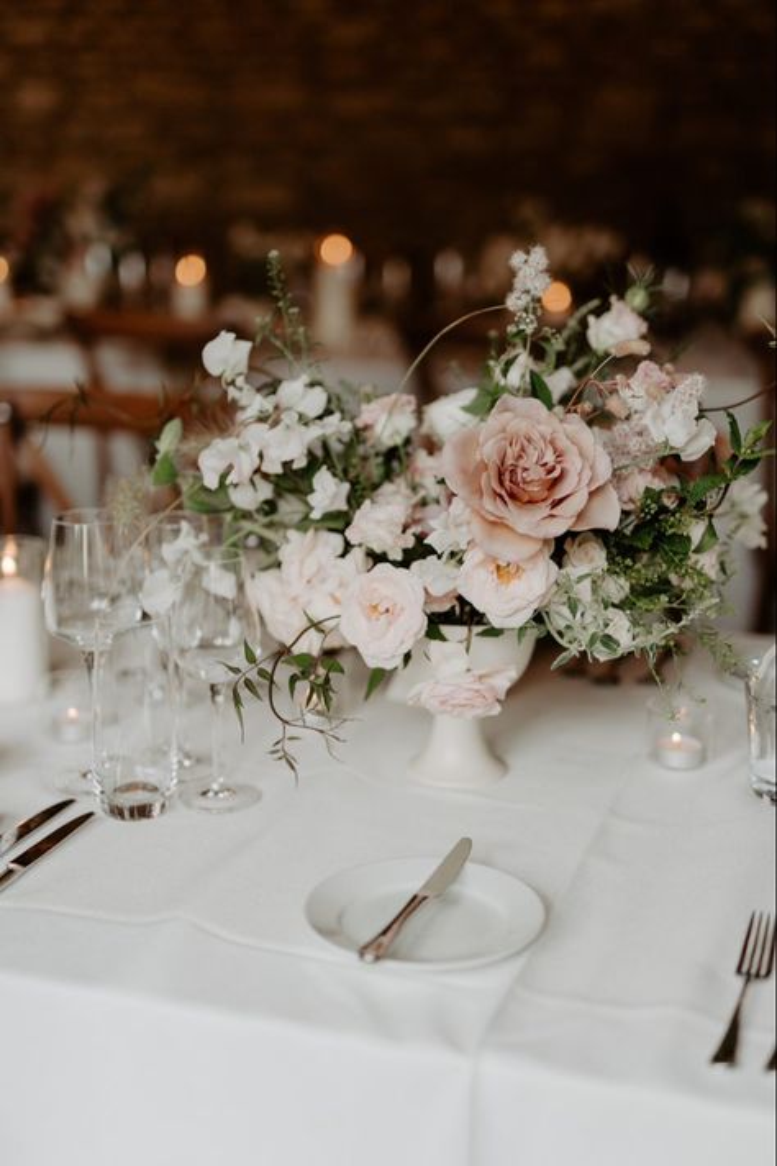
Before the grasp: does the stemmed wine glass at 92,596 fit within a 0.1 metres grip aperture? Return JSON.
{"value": true}
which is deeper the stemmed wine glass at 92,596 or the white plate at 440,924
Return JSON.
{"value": "stemmed wine glass"}
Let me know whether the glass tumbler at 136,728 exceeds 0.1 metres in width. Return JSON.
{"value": false}
